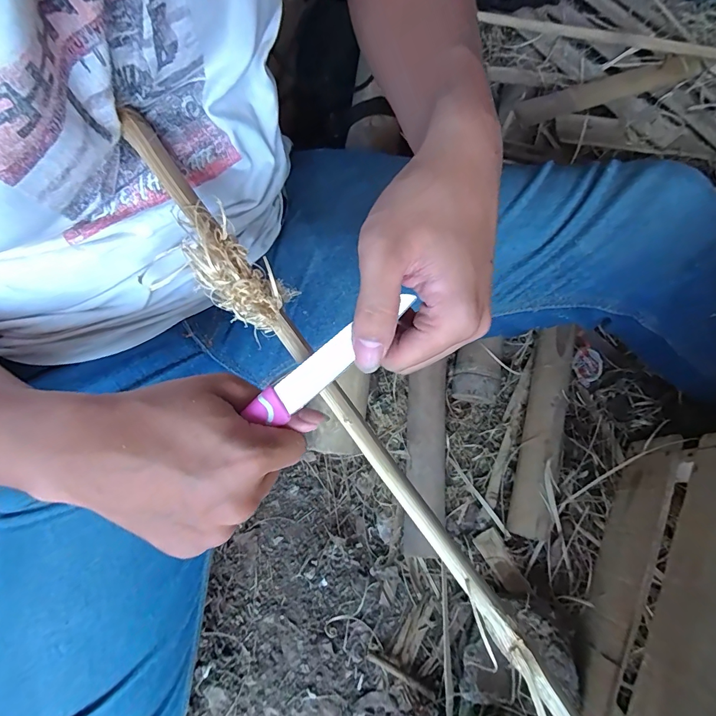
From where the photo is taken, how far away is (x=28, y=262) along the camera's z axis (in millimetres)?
264

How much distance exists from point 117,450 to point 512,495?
418mm

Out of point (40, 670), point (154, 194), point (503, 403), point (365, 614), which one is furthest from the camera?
point (503, 403)

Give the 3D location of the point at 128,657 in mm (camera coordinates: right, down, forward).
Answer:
(-182, 238, 319)

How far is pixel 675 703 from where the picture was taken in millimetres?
276

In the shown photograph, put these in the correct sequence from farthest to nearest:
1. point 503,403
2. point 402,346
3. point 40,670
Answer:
point 503,403 > point 40,670 > point 402,346

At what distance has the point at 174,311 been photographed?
0.304m

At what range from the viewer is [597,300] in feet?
1.131

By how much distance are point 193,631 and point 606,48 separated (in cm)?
91.6

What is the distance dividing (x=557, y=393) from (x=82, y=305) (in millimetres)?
479

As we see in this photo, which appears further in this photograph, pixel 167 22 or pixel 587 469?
pixel 587 469

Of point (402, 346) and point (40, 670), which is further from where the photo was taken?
point (40, 670)

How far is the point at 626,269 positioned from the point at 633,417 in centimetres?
23.6

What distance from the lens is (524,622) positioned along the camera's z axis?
0.403 metres

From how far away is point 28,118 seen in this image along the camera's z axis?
0.166 metres

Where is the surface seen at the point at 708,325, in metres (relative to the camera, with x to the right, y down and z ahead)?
(0.317, -0.030, 0.362)

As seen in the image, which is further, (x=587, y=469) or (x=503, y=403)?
(x=503, y=403)

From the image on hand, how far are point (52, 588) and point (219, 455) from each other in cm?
23.2

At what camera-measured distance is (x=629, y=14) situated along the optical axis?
2.071 ft

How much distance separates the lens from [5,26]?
144 mm

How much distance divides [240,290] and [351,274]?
0.164 m

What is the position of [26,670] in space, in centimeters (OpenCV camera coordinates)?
(-24.5, 23.1, 29.5)

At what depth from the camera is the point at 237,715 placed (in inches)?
17.34
